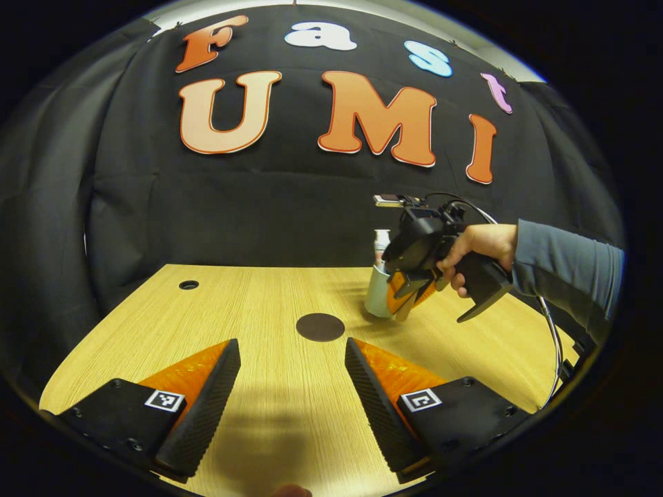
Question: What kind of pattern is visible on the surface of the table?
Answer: Light wood grain

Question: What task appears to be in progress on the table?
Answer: Handling a pale container with a hand-held gripper

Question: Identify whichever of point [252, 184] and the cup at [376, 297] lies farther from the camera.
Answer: point [252, 184]

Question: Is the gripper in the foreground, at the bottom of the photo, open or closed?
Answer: The gripper in the foreground is open.

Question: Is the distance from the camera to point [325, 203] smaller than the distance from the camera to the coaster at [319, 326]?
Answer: no

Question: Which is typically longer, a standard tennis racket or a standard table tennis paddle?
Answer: A standard tennis racket is typically longer than a table tennis paddle.

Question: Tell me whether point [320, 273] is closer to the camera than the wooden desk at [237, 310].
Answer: no

